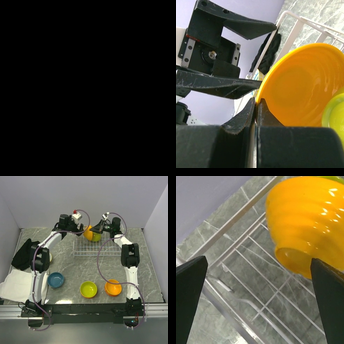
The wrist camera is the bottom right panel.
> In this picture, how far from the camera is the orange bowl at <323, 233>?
~14.8 cm
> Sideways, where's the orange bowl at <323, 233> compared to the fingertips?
right: 5.2 cm
